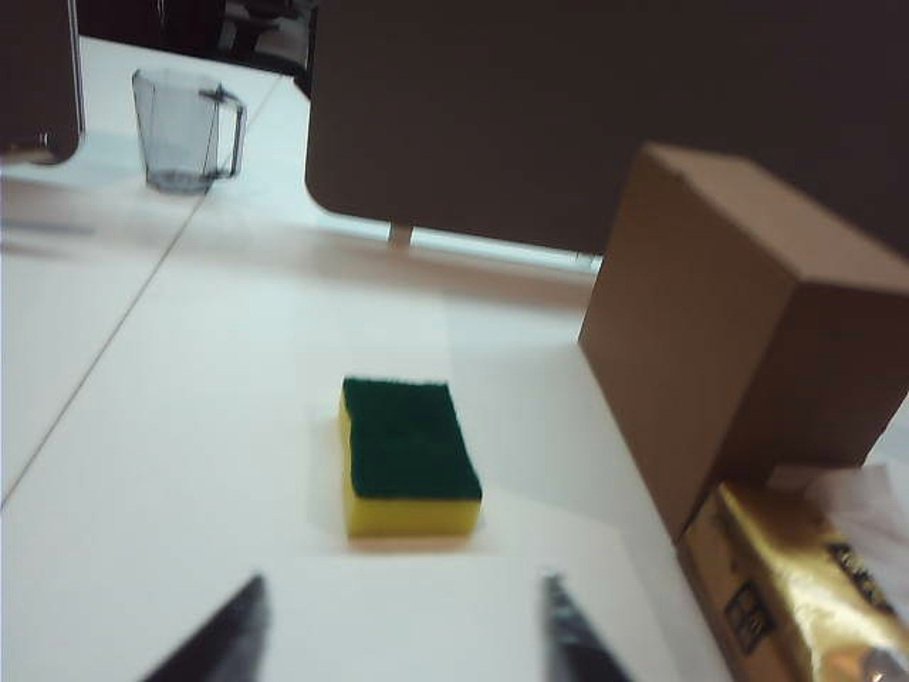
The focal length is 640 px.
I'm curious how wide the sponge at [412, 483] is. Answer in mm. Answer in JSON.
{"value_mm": 68}
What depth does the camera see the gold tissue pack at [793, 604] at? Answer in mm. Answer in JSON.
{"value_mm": 291}
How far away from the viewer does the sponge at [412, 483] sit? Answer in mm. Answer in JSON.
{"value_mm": 339}
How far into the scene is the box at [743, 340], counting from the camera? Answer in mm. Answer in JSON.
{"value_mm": 335}
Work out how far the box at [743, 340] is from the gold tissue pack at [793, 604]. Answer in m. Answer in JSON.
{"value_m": 0.127}
